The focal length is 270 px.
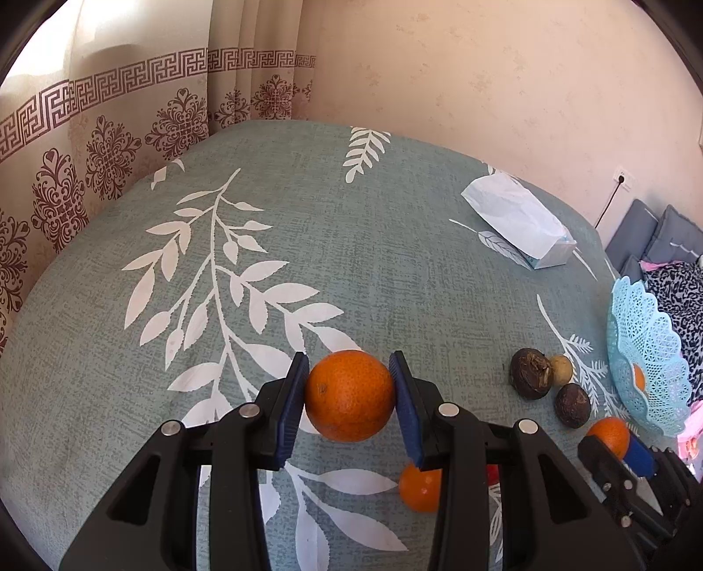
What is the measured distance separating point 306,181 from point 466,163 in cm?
27.2

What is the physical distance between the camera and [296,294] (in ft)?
0.629

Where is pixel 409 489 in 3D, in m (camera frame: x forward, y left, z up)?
(0.103, -0.030, -0.097)

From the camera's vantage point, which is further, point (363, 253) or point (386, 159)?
point (386, 159)

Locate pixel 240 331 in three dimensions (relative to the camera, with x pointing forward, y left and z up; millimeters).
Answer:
(165, 70, -27)

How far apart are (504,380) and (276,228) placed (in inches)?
9.00

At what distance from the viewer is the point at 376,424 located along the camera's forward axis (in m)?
0.097

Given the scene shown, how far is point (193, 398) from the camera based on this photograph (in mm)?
130

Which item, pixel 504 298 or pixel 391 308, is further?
pixel 504 298

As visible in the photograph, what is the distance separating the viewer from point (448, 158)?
1.244 ft

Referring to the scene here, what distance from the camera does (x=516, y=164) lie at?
2.910 feet

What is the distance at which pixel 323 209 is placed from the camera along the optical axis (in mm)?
264

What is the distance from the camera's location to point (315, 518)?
0.100 meters

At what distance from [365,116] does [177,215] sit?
918mm

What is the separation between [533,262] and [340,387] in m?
0.283

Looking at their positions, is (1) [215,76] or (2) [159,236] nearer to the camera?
(2) [159,236]

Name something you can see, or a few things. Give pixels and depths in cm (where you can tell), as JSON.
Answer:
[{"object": "basket", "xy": [646, 352]}, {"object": "table", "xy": [352, 246], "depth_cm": 23.3}]

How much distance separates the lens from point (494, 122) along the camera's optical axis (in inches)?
31.22
